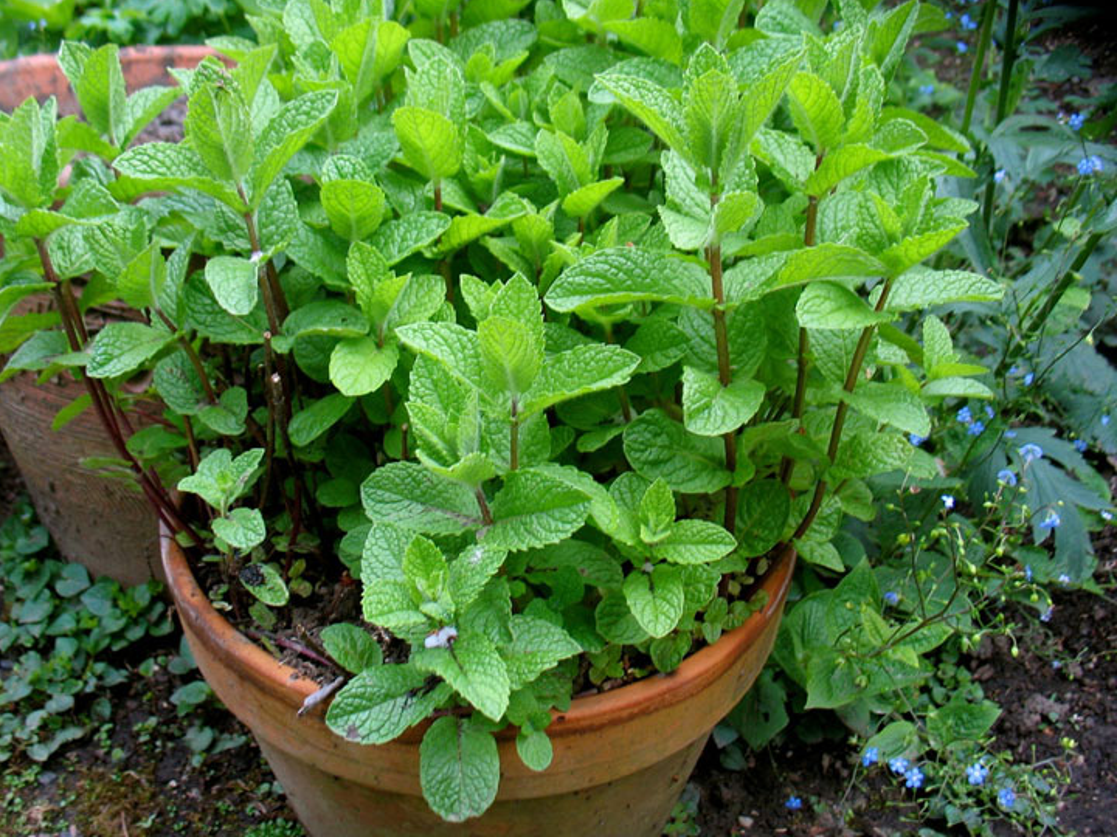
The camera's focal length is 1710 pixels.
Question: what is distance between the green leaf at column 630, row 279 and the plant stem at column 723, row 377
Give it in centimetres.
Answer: About 6.7 centimeters.

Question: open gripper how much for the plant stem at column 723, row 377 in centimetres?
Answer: About 0.4 centimeters.

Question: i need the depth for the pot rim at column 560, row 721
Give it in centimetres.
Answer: Roughly 76.7 centimeters.

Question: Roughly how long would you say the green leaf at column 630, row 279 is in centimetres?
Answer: It's 6.7 centimeters long.

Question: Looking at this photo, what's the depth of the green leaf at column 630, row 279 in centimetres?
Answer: Approximately 71.6 centimeters.

